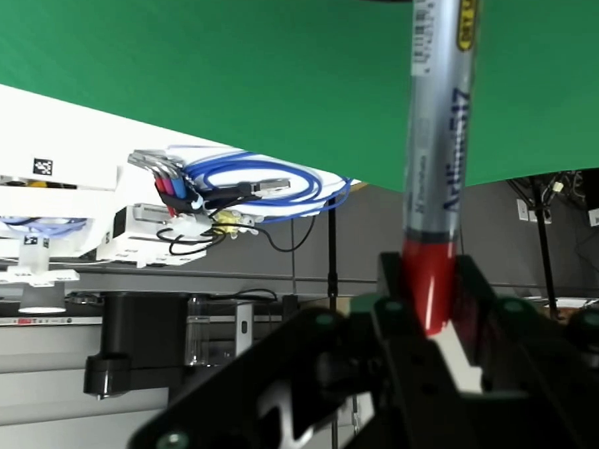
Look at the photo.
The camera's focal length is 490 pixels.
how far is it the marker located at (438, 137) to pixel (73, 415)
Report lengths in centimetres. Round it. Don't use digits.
one hundred ninety-seven centimetres

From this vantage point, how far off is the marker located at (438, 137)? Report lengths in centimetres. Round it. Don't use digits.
thirteen centimetres

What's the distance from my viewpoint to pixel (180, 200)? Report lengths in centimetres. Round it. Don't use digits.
seventy centimetres

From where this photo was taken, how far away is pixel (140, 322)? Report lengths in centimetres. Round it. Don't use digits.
one hundred sixty-four centimetres

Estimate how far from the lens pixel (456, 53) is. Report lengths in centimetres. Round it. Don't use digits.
twelve centimetres

